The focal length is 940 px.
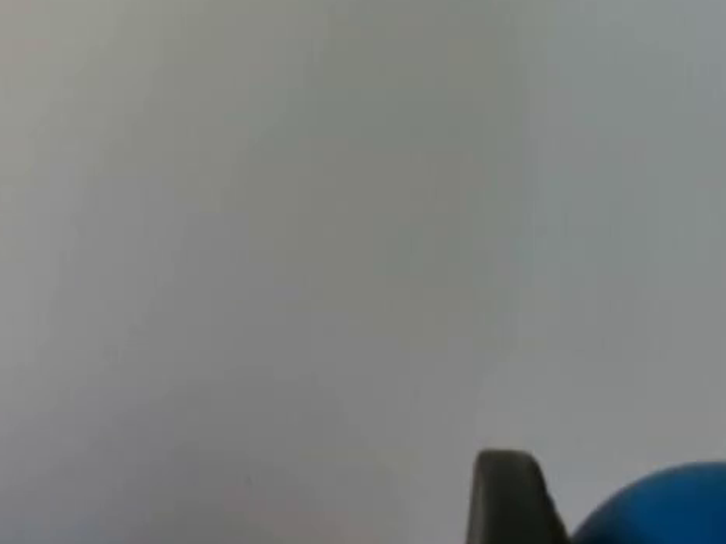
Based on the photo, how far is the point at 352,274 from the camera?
250 millimetres

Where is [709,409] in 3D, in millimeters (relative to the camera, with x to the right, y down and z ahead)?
(90, 36, 251)

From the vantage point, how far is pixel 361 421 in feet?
0.821

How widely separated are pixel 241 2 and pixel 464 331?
105 mm

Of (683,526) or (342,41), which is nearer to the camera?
(683,526)

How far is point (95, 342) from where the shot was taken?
0.818 ft

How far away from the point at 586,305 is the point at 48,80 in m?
0.153

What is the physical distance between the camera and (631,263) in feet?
0.823

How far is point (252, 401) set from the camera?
25.0 cm

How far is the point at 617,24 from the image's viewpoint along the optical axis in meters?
0.250

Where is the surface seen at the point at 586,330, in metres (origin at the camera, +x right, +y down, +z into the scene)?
(0.059, 0.015, 0.251)

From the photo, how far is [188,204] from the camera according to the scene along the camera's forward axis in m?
0.249

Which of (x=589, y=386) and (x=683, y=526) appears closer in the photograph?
(x=683, y=526)

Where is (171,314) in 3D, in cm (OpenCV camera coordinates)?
(-5.1, 1.1, 25.0)

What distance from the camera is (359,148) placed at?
0.819 feet

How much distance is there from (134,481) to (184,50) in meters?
0.114

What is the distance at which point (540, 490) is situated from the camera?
0.105 meters

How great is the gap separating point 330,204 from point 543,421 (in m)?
0.080

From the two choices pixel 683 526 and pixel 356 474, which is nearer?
pixel 683 526

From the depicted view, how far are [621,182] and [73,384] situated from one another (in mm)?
153

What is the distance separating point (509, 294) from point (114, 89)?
117mm
